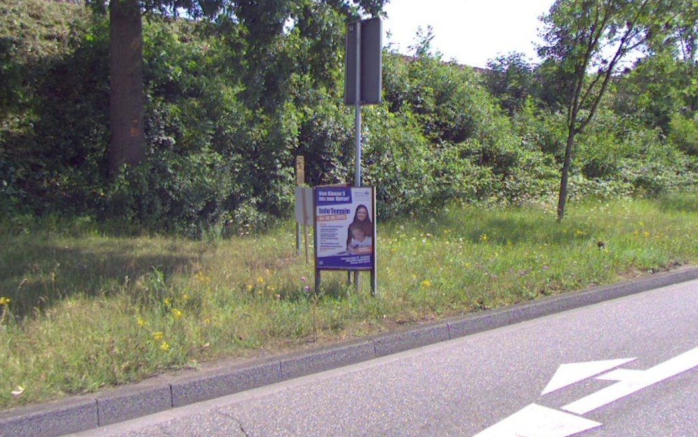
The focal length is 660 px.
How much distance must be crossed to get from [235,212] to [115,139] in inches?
104

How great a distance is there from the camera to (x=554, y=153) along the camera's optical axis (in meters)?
21.1

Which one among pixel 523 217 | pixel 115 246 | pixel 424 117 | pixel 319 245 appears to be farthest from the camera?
pixel 424 117

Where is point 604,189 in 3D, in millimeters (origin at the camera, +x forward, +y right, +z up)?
(21268, 7974, 895)

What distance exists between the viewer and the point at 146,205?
11.7 m

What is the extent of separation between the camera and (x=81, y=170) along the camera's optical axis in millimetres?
12782

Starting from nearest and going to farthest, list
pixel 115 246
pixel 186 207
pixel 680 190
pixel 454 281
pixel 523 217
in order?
pixel 454 281 → pixel 115 246 → pixel 186 207 → pixel 523 217 → pixel 680 190

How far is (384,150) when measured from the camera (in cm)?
1719

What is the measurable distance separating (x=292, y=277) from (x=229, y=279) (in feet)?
2.60

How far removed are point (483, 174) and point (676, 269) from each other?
8632 mm

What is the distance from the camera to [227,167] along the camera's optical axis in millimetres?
12761

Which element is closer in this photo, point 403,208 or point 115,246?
point 115,246

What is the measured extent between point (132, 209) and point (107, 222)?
56cm

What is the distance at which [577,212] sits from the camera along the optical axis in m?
17.8

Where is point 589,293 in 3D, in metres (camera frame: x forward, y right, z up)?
(8.14, 2.86, -0.85)

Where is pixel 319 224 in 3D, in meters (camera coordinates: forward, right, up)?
(7.20, -0.33, -0.06)

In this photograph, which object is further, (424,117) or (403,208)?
(424,117)

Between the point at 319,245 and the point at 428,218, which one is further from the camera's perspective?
the point at 428,218

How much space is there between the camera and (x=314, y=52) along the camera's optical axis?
29.1 ft

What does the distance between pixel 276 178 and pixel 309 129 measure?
71.6 inches

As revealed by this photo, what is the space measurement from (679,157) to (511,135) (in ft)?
35.7

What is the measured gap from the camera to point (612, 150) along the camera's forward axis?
74.0ft

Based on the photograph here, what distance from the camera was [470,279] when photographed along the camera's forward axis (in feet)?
26.2
